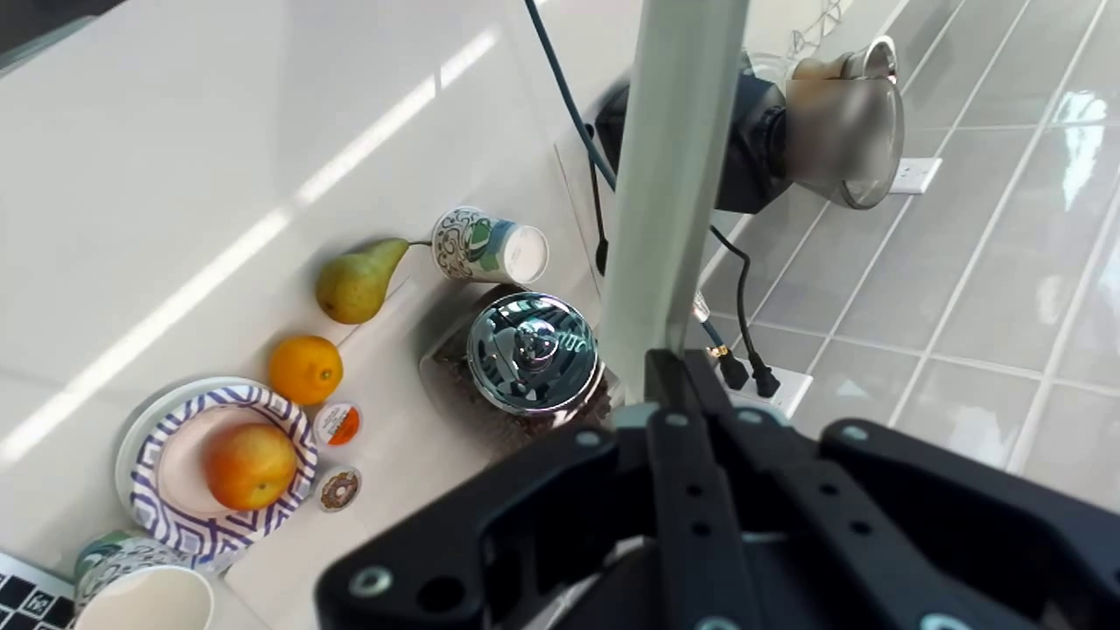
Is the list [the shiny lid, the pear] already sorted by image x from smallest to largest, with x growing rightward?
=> no
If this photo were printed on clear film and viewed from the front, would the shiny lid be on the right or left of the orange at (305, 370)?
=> right
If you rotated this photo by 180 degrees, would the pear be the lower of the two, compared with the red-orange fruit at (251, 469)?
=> yes
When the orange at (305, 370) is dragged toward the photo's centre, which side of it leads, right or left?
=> right
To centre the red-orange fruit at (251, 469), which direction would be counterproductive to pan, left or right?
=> right
